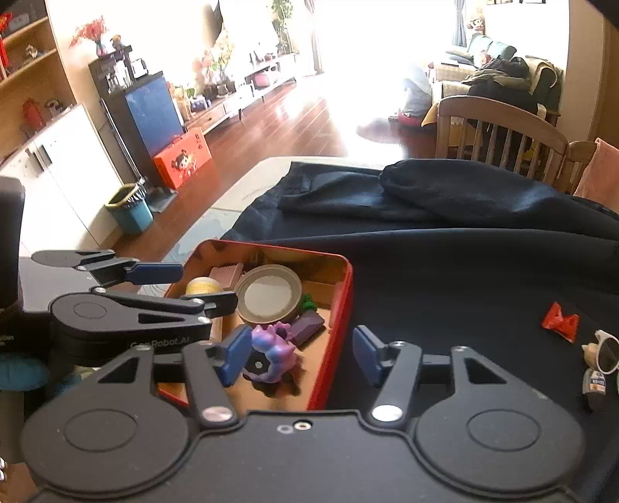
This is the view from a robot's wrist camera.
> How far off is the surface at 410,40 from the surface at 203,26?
roughly 286.1 centimeters
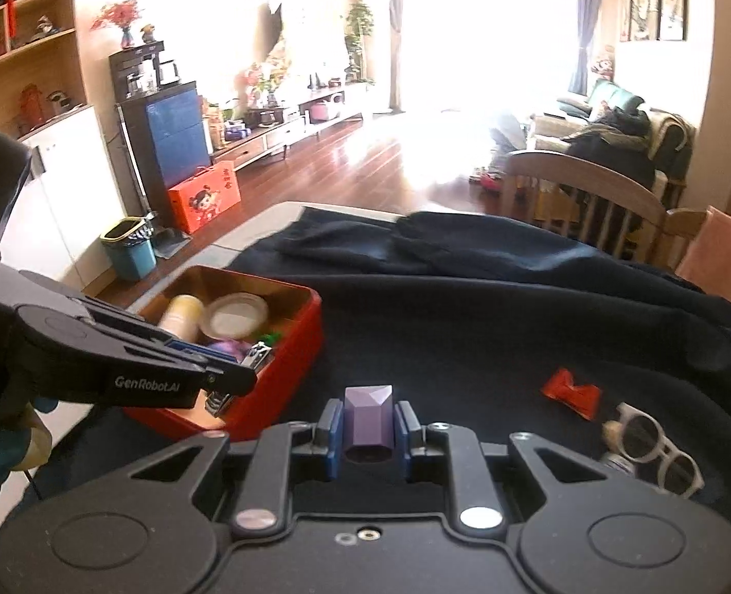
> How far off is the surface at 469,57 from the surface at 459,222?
roughly 436.2 centimeters
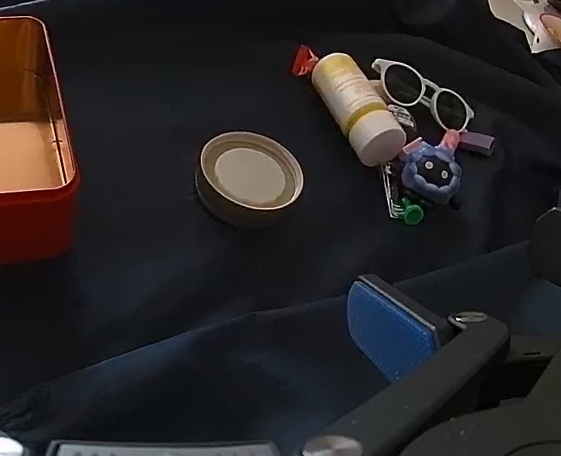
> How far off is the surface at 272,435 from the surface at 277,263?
roughly 12.4 centimeters
